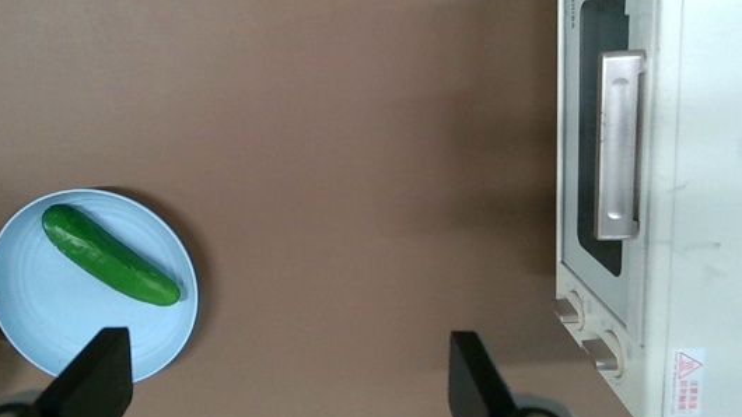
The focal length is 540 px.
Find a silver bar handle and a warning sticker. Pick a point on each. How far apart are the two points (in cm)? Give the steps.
Silver bar handle: pixel (622, 69), depth ≈ 36.3 cm
Warning sticker: pixel (686, 358), depth ≈ 37.9 cm
Gap across the image ≈ 21.1 cm
Depth gap = 37.9 - 36.3 = 1.6 cm
Distance = sqrt(gap across the image^2 + depth gap^2) = sqrt(21.1^2 + 1.6^2) = 21.2 cm
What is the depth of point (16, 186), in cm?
57.5
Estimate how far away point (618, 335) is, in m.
0.424
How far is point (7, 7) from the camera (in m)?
0.543
